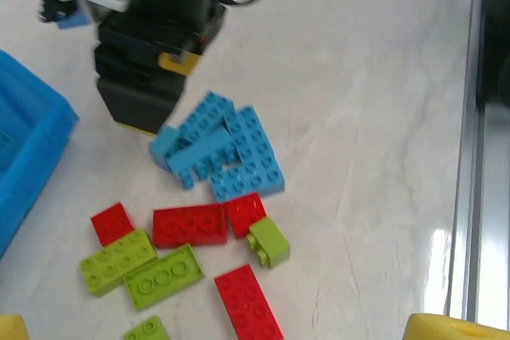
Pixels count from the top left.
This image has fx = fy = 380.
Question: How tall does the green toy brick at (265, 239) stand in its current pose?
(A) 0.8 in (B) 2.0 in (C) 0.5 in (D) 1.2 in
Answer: D

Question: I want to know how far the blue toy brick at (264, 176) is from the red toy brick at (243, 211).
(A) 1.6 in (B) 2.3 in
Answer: A

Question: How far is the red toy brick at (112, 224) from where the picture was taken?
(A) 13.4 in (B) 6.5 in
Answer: A

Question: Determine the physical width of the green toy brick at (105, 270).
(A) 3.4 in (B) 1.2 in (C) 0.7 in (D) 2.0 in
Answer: B

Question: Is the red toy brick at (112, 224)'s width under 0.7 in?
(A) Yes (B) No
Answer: B

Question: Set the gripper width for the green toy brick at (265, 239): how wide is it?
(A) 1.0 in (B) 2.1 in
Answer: A

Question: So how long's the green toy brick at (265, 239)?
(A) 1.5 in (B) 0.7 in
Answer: A

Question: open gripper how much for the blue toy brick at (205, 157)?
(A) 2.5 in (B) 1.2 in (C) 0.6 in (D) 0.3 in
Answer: B

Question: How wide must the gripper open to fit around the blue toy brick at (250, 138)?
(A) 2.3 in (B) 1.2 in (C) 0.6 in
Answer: B

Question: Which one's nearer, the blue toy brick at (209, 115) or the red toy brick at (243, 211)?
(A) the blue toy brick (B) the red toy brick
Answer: B

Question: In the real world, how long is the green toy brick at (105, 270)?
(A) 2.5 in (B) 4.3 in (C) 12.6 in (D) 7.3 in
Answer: A

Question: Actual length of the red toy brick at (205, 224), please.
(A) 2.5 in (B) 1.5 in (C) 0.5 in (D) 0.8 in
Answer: A

